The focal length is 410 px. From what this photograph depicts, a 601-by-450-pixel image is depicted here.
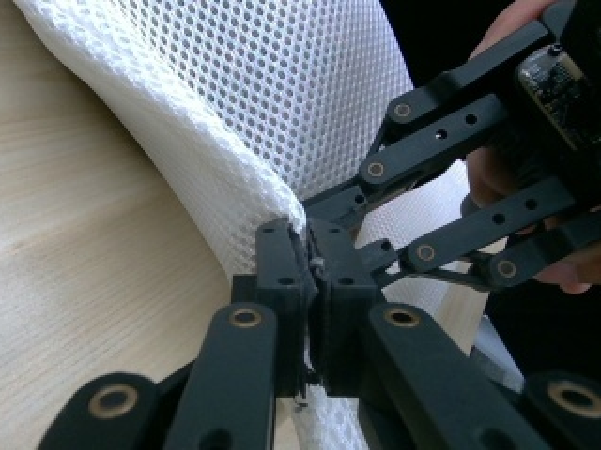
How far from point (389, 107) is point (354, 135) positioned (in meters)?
0.041

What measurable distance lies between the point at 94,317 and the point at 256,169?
0.263 ft

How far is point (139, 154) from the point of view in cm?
18.5

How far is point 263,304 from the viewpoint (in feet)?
0.252

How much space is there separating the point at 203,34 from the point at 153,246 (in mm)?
91

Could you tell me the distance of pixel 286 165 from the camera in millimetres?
175

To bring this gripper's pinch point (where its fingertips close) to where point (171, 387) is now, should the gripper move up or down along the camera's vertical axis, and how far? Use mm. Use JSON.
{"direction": "down", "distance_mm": 19}

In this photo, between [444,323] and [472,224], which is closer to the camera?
[472,224]

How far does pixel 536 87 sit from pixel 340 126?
0.246ft

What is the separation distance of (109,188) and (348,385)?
0.435 ft

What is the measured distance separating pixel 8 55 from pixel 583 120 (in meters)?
0.217

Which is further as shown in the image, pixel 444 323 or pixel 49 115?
pixel 444 323

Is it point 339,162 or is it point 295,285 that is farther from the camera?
point 339,162

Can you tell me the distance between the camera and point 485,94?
0.145 meters

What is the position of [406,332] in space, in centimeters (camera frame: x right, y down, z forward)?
(1.7, 1.7, 6.6)

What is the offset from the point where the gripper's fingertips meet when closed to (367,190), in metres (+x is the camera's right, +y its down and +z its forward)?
(0.020, -0.017, 0.012)

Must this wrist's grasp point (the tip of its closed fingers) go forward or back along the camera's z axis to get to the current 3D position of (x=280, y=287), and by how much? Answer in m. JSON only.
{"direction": "back", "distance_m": 0.037}

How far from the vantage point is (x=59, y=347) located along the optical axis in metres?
0.125

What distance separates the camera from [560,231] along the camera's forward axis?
12.3 cm

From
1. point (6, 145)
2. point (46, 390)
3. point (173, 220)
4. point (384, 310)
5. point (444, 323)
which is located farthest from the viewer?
point (444, 323)

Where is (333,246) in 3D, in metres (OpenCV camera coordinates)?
(0.007, 0.005, 0.093)

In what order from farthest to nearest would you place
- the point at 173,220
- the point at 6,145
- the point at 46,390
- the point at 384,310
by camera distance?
the point at 173,220, the point at 6,145, the point at 46,390, the point at 384,310

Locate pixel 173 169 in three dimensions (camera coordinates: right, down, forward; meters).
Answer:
(-0.050, -0.022, 0.157)

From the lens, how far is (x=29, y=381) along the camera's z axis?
11.6 cm

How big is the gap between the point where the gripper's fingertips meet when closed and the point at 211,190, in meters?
0.045

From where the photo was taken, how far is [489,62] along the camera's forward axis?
0.447 ft

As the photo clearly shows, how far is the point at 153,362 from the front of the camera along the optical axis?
0.142 meters
